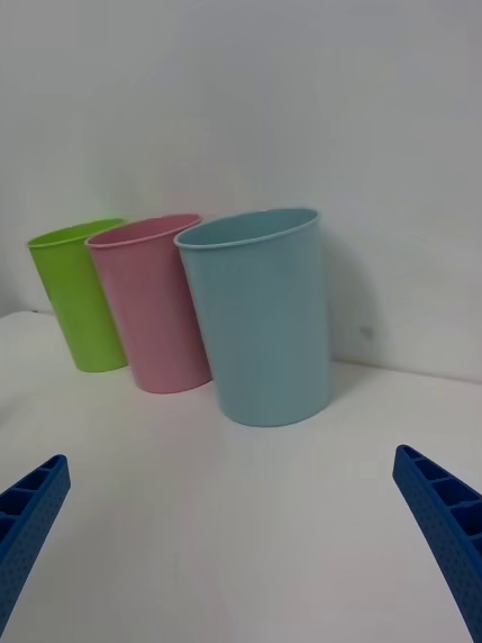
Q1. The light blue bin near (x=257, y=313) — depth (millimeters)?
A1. About 455mm.

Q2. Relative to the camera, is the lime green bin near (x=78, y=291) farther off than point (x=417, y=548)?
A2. Yep.

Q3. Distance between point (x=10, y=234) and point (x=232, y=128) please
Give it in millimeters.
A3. About 669mm.

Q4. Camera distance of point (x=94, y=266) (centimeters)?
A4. About 63.3cm.

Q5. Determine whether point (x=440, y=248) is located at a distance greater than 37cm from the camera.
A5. Yep.

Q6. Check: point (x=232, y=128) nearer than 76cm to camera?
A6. Yep.

